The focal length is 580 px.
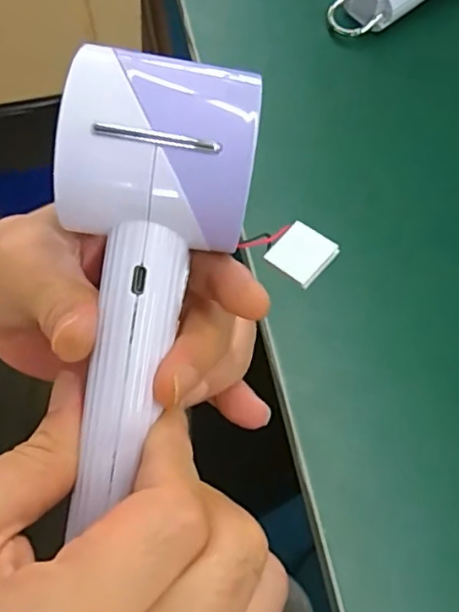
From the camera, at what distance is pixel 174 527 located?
0.155m

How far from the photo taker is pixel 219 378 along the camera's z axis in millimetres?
225

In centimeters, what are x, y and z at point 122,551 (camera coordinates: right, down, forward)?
(-2.6, 5.9, 15.0)

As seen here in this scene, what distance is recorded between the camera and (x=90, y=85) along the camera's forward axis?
0.172 m

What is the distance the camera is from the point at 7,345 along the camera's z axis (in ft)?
0.862

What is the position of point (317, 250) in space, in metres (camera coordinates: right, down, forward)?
(0.033, -0.022, 0.212)

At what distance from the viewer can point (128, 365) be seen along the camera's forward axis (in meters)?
0.192

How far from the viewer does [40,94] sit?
1.691 ft

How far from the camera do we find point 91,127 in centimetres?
16.8

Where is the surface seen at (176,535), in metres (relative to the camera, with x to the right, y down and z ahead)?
(-0.013, 0.056, 0.154)

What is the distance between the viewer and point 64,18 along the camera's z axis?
493 mm

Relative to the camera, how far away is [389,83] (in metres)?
0.444
